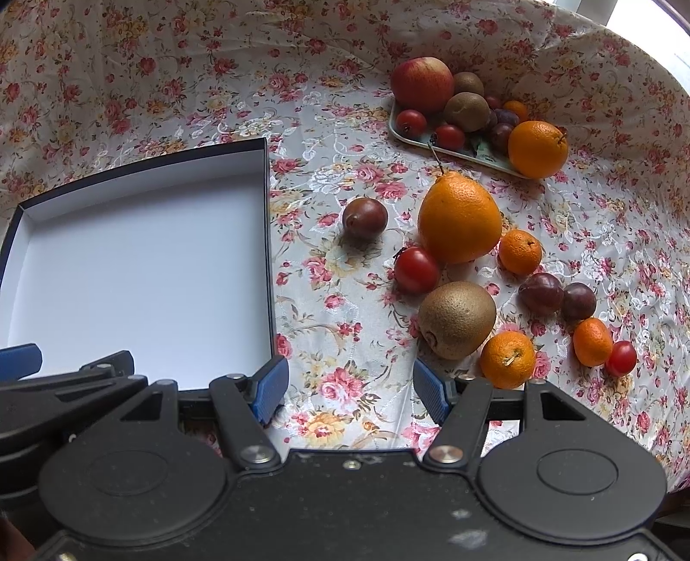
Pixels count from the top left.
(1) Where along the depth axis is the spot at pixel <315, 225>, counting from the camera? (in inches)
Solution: Approximately 10.4in
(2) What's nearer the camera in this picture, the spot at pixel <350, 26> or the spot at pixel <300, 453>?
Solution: The spot at pixel <300, 453>
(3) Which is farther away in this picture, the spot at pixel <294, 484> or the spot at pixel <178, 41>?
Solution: The spot at pixel <178, 41>
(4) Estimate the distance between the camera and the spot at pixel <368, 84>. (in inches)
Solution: Approximately 14.6in
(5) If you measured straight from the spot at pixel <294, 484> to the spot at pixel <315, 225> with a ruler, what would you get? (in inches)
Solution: Approximately 9.2in
